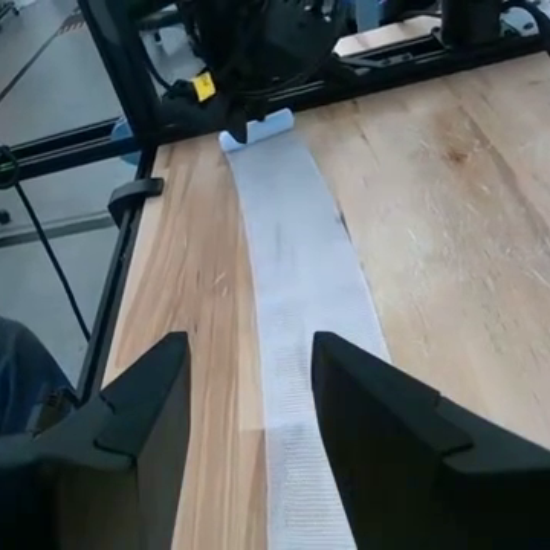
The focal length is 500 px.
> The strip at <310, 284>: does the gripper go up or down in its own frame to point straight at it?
down
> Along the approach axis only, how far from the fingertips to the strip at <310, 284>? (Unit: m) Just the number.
0.23
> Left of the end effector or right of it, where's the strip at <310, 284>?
right
